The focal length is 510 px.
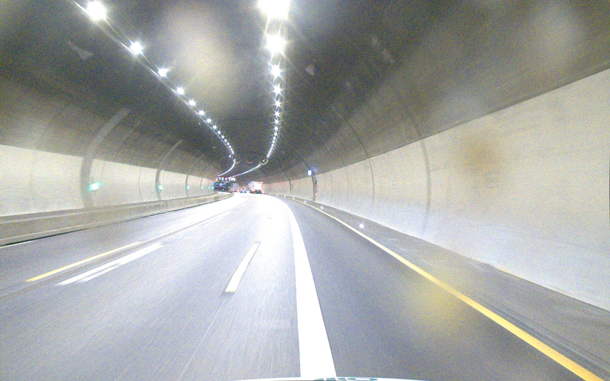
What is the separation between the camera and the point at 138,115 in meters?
34.5

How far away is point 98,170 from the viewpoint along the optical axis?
34.0 metres

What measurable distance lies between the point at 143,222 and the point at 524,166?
1721 cm

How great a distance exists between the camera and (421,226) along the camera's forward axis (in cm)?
1650

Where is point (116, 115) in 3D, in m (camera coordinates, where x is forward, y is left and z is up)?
(31.36, 11.84, 4.20)

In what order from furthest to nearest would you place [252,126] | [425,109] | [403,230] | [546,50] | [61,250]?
1. [252,126]
2. [403,230]
3. [425,109]
4. [61,250]
5. [546,50]

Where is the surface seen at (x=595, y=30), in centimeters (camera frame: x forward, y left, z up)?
(661, -368, 193)

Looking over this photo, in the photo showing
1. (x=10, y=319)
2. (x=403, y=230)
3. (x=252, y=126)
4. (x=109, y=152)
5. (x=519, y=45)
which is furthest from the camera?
(x=252, y=126)

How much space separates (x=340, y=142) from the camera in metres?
32.2

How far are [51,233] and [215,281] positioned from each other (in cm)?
901

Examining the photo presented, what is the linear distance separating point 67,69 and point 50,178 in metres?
7.25

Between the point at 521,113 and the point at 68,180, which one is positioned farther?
the point at 68,180

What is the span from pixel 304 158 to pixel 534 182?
51.5 meters

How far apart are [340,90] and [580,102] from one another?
49.8 feet

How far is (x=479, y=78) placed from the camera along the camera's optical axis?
33.9ft

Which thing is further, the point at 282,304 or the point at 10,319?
the point at 282,304

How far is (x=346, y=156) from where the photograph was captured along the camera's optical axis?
32.9 m

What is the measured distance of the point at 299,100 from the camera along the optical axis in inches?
1262

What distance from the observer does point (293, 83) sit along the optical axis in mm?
28017

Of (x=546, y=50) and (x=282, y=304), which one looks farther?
(x=546, y=50)

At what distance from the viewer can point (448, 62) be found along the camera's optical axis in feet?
36.9

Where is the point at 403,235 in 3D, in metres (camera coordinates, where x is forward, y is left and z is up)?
(16.63, -3.04, -1.49)

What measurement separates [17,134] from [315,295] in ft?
67.5
